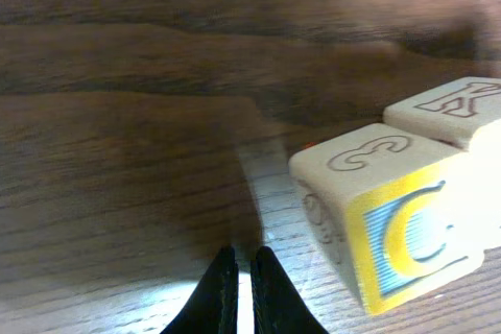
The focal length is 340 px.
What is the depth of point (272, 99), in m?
0.09
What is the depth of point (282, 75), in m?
0.09
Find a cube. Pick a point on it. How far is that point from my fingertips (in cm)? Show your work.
Where the fingertips would meet: pixel (237, 266), depth ≈ 9.5 cm
Cube: pixel (375, 177), depth ≈ 6.8 cm
Ahead = object depth − fingertip depth = 6.8 − 9.5 = -2.7 cm
Right of the fingertips ≈ 2.8 cm
Down from the fingertips ≈ -2.7 cm
Straight-line distance = √(ahead² + right² + down²) = √((-2.7)² + 2.8² + (-2.7)²) = 4.7 cm
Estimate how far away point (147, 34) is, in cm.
7.7
